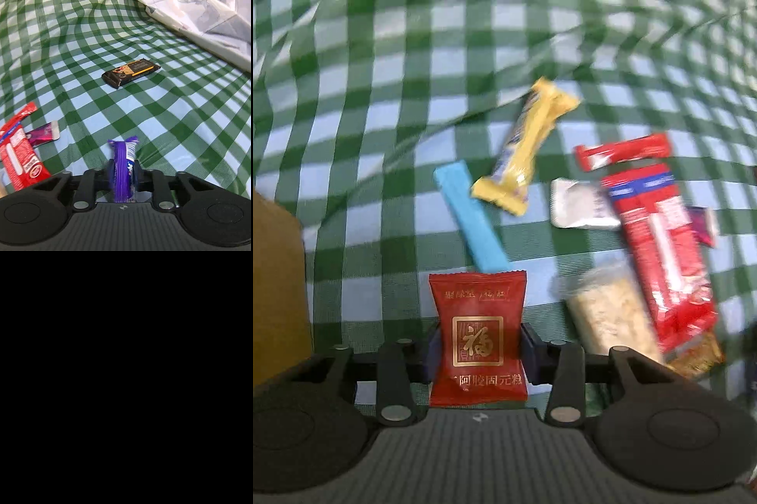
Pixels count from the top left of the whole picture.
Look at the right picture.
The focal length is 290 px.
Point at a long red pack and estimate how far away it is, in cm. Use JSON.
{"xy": [661, 252], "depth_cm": 18.6}
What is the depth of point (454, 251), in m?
0.202
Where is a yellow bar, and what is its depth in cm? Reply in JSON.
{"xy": [524, 155], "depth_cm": 19.9}
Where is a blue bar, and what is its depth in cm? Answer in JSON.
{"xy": [469, 221], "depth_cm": 20.5}
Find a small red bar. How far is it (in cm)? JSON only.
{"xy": [622, 152], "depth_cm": 22.3}
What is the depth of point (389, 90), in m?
0.232
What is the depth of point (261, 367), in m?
0.118
